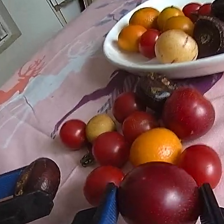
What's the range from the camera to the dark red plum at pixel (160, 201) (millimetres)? Depth: 98 millimetres.
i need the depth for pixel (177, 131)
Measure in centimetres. It's 17.3 centimetres away.
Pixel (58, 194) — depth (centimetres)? 21.1 centimetres or so.
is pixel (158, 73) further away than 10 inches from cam No.
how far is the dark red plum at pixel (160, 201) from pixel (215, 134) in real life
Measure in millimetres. ~100 millimetres
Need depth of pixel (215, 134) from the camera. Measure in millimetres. I'd say 178 millimetres.
